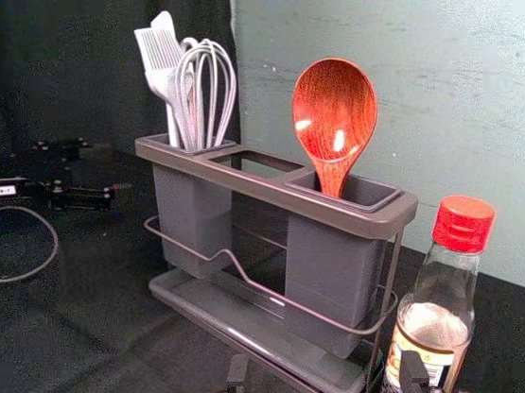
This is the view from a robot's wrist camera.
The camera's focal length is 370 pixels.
I'm about to grab the red cap. How wide is it? A rough figure will do. Use a full sentence.
The red cap is approximately 0.03 m in width.
I need to know which of the spoon and the red cap is farther from the camera. Use a full sentence.
Comparing the red cap and the spoon, the more distant object is the spoon.
